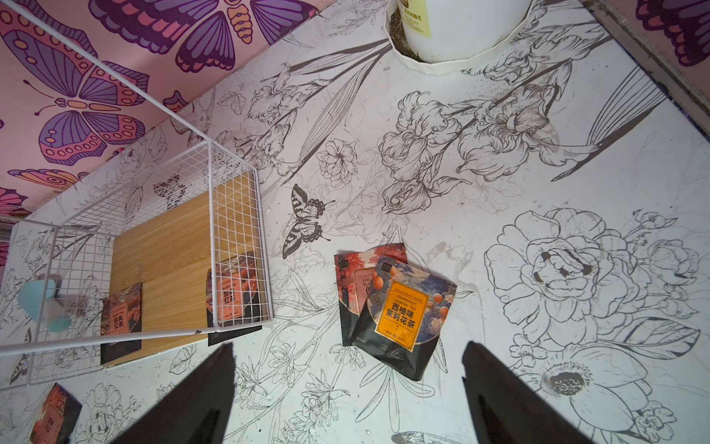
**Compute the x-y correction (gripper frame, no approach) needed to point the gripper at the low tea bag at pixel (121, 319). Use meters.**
0.335 meters left / 0.198 meters down.

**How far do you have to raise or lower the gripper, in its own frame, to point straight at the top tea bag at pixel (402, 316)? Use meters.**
0.098 meters down.

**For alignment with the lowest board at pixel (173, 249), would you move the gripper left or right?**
Left.

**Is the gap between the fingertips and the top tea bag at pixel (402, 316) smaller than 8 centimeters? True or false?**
False.

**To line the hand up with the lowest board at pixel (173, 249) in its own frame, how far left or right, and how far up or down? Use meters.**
0.262 meters left / 0.116 meters down.

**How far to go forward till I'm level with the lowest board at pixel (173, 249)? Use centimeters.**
Approximately 24.6 centimeters.

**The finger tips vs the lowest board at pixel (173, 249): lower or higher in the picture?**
Lower.

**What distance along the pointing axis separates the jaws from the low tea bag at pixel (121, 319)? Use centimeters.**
Approximately 19.9 centimeters.

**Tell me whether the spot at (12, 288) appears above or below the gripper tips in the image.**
Above.

